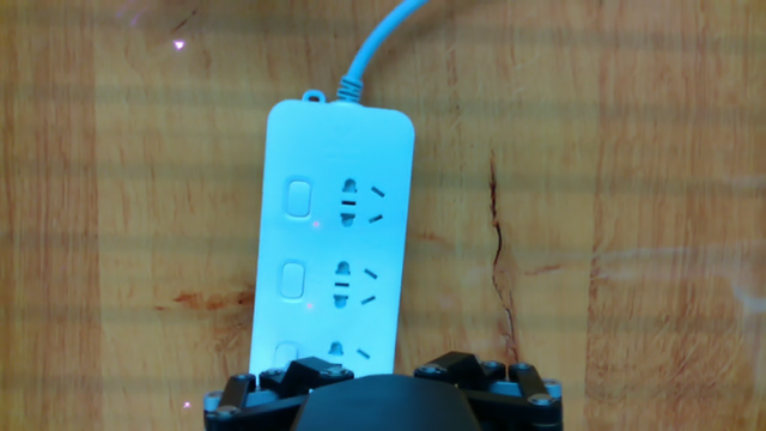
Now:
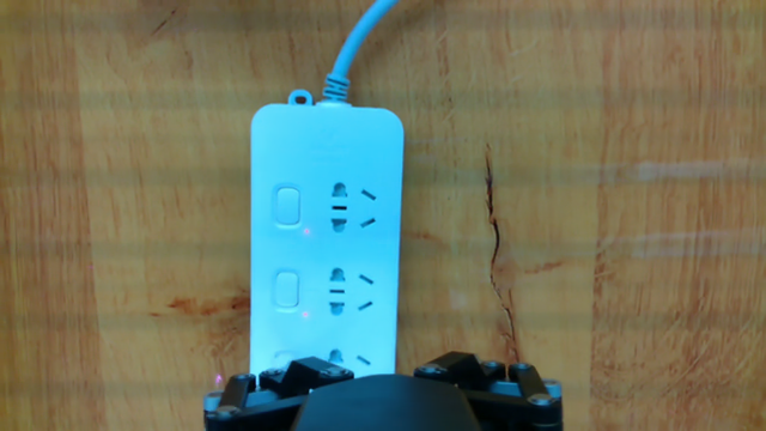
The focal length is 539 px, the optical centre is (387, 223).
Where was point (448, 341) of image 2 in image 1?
[449, 340]
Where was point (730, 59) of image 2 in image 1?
[715, 80]
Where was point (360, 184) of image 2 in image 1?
[370, 182]
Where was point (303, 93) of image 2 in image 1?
[317, 94]
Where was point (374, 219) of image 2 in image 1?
[381, 215]
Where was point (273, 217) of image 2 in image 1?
[283, 208]
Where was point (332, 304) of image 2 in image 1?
[336, 297]
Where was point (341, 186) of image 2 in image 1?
[352, 182]
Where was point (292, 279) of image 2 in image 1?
[298, 270]
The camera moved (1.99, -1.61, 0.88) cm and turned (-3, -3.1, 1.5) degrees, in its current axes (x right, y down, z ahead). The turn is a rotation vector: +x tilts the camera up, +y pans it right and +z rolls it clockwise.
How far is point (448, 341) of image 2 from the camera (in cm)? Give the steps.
Match in image 1: (449, 340)
Lens distortion: small
Without the rotation = (449, 340) rotated by (3, 3.1, -1.5) degrees = (481, 310)
Parallax in x = 481 - 448 = 33 px
Pixels from centre = 481 - 387 = 94 px
Depth = (focal length * move right - pixels from centre * move ahead) / parallax = (539 * 1.99 - 94 * 0.88) / 33 = (1072.61 - 82.72) / 33 = 989.89 / 33 = 30.0 cm
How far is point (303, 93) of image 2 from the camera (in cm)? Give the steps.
Match in image 1: (317, 94)
Lens distortion: small
Without the rotation = (317, 94) rotated by (3, 3.1, -1.5) degrees = (342, 66)
Parallax in x = 342 - 303 = 39 px
Pixels from centre = 342 - 387 = -45 px
Depth = (focal length * move right - pixels from centre * move ahead) / parallax = (539 * 1.99 - (-45) * 0.88) / 39 = (1072.61 - (-39.6)) / 39 = 1112.21 / 39 = 28.5 cm
